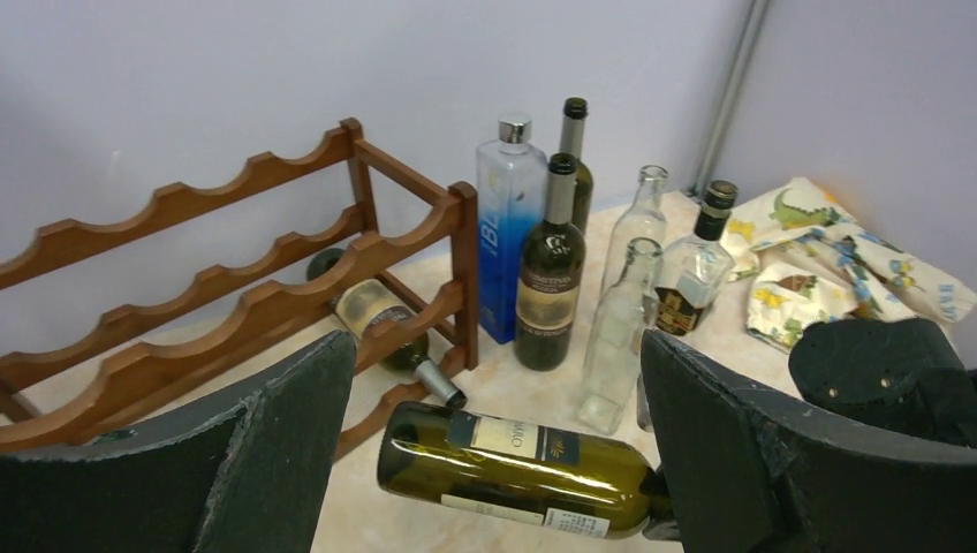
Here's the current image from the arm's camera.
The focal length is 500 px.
Prompt: Operator question: is the labelled bottle at pixel (510, 160) to the gripper's left in this view?
Options: Yes | No
Response: No

Prompt: Is the wine rack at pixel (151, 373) leftward or rightward of the gripper?
Options: left | right
Response: left

Prompt: Depth to the wine rack, please.
Options: 34.5cm | 17.2cm
Response: 34.5cm

Prompt: How far is the labelled bottle at pixel (510, 160) beyond where the jaws currently end, along the gripper axis?
Options: 20.6cm | 56.7cm | 34.2cm
Response: 34.2cm

